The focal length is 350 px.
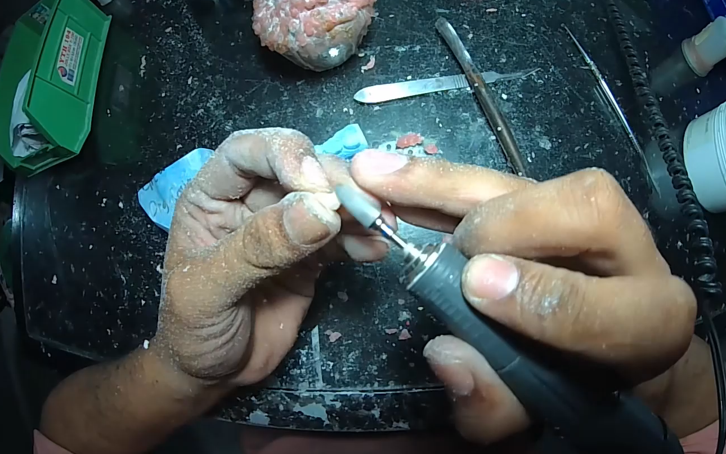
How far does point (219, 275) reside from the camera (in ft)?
0.354

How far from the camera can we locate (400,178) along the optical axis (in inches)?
3.61

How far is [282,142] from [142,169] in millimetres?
205

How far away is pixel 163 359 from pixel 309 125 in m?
0.174

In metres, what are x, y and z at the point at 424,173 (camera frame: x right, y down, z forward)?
(0.017, -0.014, 0.093)

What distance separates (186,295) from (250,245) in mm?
31

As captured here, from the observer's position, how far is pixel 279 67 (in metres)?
0.233

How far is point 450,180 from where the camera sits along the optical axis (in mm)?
92

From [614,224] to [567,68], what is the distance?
22.5 cm

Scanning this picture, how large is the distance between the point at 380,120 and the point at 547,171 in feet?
0.403

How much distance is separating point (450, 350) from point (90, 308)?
307 mm

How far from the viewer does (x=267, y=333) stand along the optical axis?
0.511ft

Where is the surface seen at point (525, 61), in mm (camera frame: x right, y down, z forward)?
(125, -124, 220)

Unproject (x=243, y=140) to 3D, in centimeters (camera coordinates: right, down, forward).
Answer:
(-4.2, -3.0, 11.3)

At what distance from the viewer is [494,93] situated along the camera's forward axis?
0.219 m

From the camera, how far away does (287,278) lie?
158 millimetres

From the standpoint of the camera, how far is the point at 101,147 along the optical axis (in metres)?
0.242

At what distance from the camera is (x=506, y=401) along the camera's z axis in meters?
0.080
